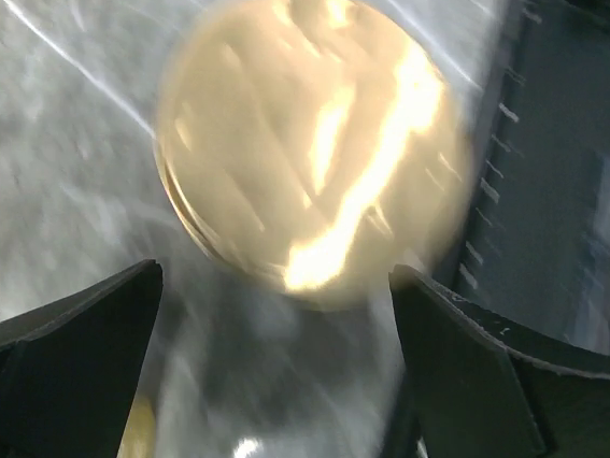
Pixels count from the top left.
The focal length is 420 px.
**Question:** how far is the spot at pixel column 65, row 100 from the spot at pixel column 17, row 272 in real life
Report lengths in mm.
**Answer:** 66 millimeters.

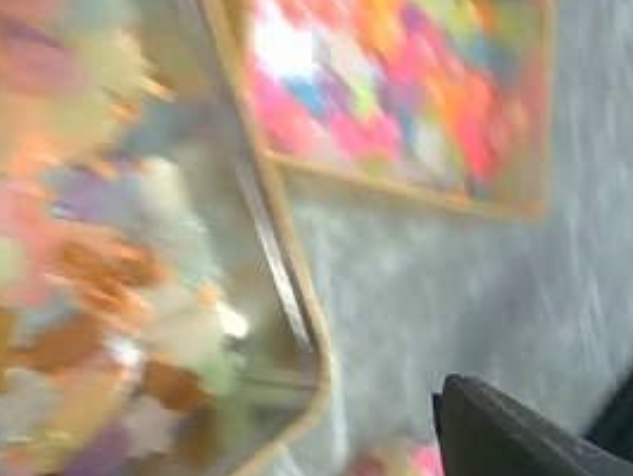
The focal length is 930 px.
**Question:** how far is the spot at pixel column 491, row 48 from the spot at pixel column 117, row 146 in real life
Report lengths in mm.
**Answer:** 230 millimeters.

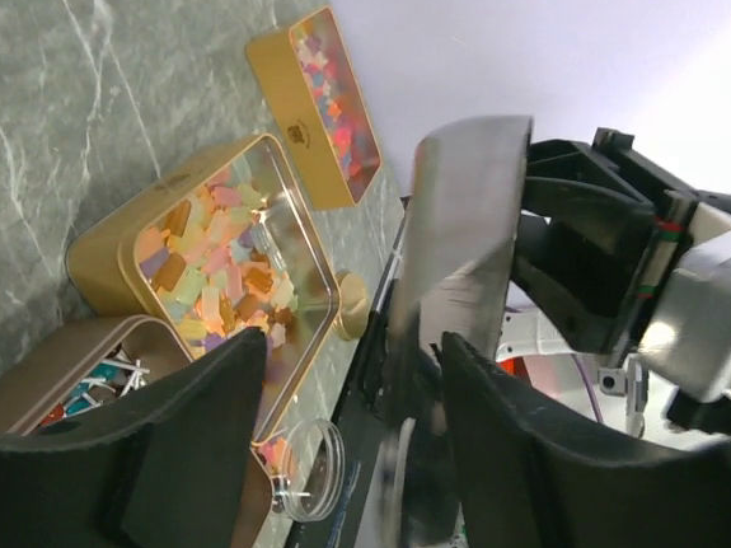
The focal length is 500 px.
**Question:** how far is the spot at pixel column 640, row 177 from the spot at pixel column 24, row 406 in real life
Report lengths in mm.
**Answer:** 295 millimeters.

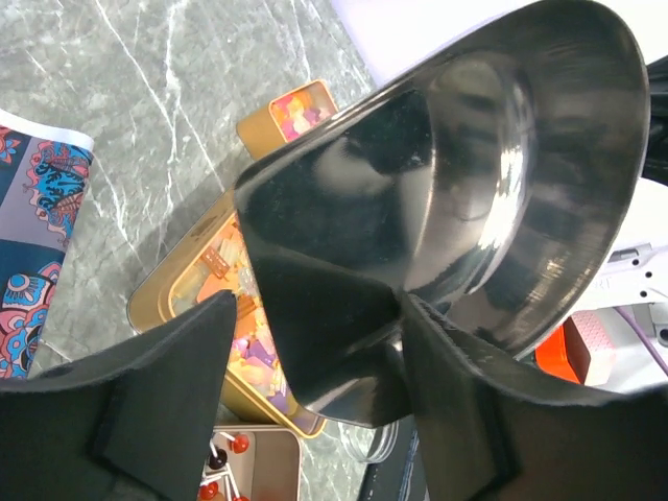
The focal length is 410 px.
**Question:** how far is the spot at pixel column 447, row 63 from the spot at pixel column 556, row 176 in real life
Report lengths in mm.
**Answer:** 70 millimeters.

